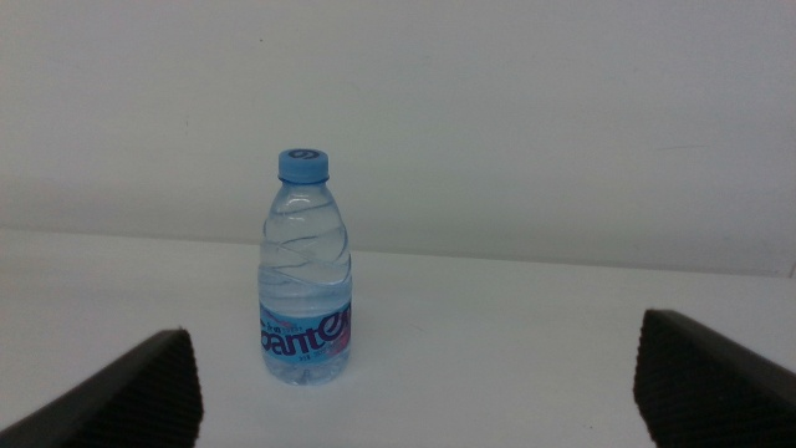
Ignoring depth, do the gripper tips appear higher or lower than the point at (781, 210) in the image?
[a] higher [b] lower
[b]
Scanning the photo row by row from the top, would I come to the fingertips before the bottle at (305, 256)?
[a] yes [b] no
[b]
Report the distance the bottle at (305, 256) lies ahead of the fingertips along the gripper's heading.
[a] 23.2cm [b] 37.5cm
[a]
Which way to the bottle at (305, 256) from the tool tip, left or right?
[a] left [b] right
[a]
